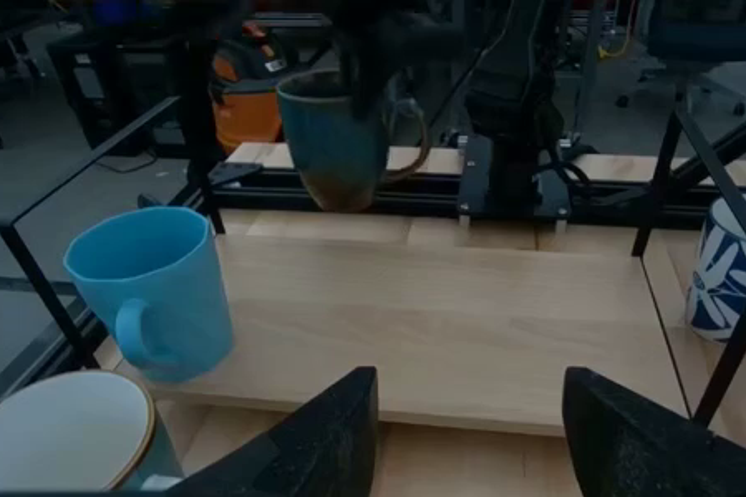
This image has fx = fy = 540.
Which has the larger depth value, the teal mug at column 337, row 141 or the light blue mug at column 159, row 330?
The teal mug.
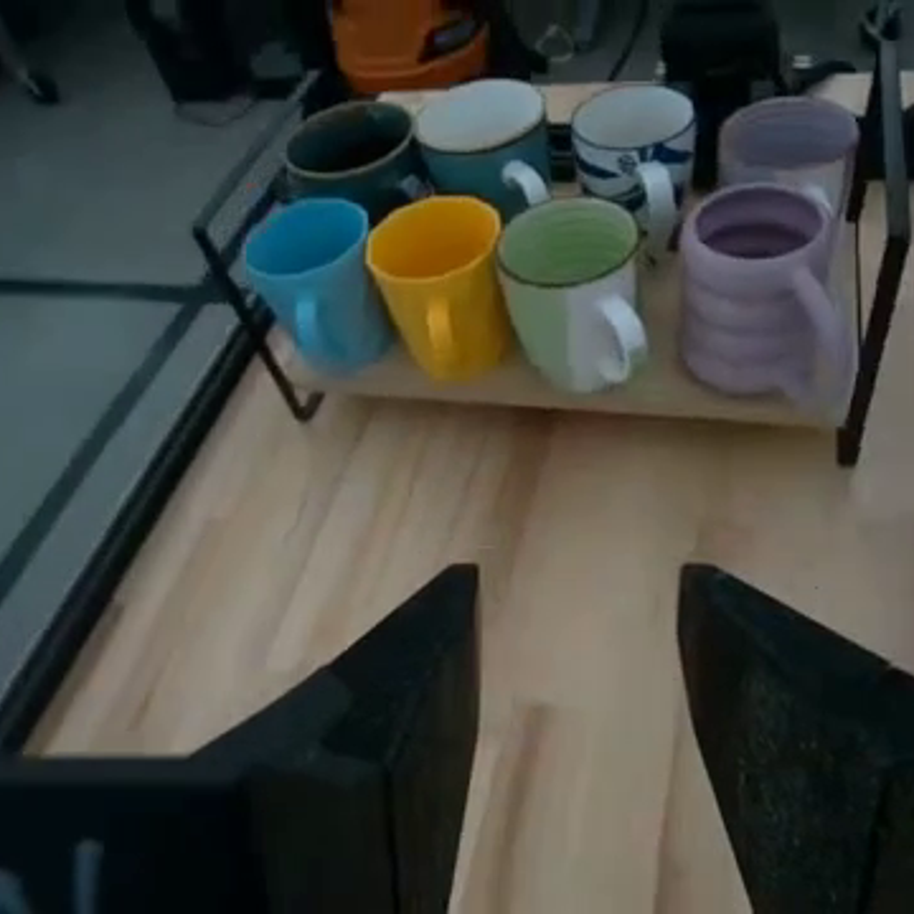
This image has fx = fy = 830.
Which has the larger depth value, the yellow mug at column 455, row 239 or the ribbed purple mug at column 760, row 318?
The yellow mug.
